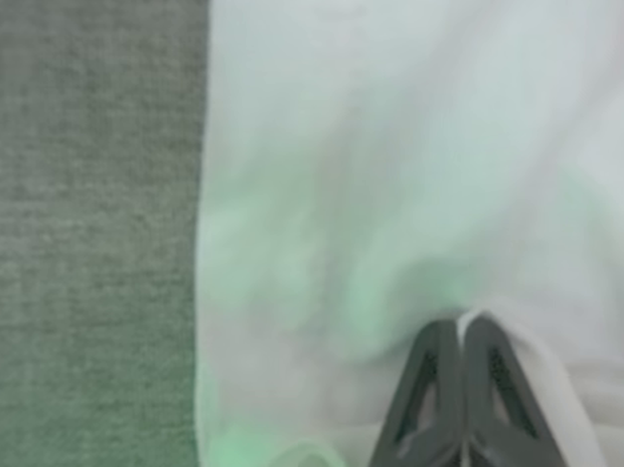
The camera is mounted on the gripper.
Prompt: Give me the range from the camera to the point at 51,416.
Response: 114 millimetres

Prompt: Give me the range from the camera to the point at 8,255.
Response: 113 millimetres

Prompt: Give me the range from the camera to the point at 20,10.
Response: 112 millimetres

